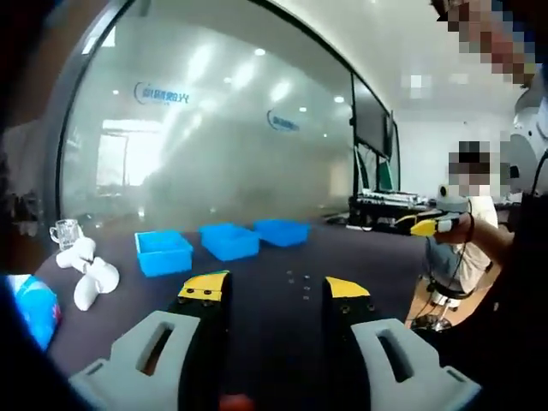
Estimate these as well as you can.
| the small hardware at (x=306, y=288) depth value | 0.30m |
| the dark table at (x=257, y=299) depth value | 0.26m |
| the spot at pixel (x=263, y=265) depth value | 0.40m |
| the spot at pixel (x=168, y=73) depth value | 0.49m |
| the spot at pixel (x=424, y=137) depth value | 2.62m |
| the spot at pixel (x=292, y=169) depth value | 1.01m |
